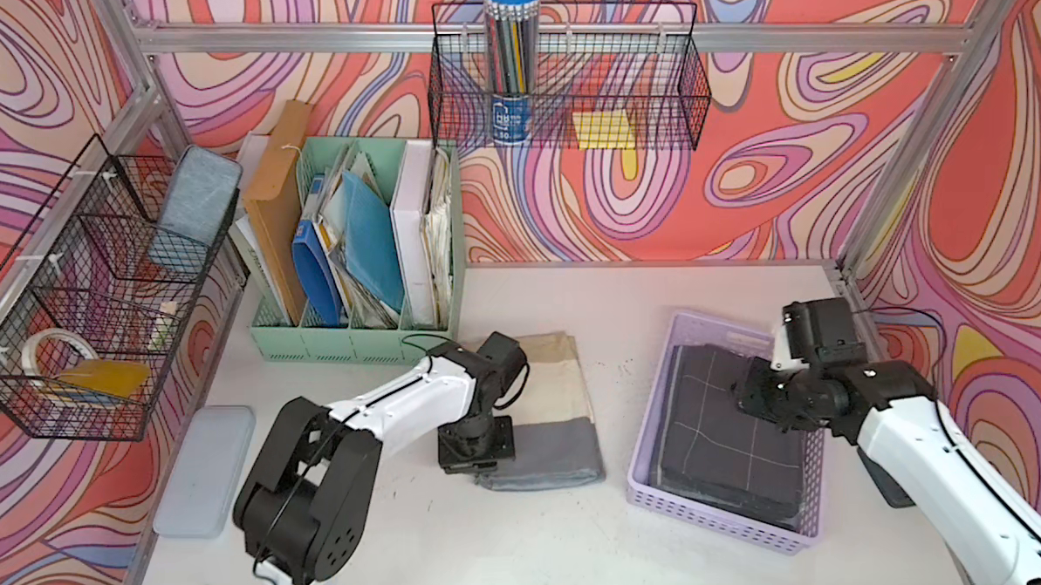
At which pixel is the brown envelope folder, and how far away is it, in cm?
(274, 199), 83.8 cm
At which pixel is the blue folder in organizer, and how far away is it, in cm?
(318, 273), 99.7 cm
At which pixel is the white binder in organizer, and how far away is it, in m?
(414, 180), 0.976 m
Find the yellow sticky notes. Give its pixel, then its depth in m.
(615, 127), 0.930 m
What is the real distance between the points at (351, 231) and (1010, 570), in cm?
81.5
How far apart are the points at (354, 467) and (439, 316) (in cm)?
59.5
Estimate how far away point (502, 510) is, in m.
0.92
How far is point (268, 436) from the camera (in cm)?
52.9
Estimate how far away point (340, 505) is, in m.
0.53
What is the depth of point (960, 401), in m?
0.97
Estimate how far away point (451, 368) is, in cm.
68.2
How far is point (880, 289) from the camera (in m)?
1.19
